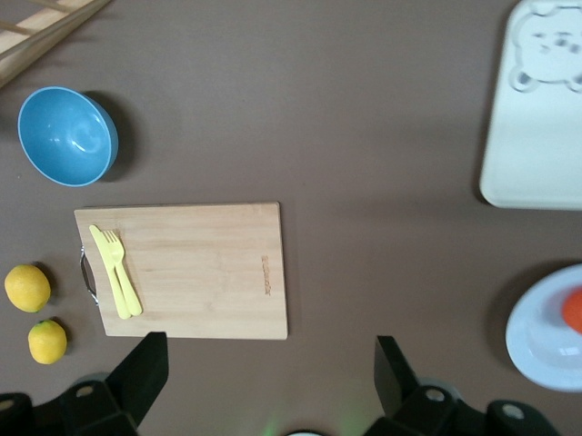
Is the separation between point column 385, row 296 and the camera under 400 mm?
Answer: No.
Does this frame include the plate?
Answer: Yes.
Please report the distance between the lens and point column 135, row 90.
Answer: 505 mm.
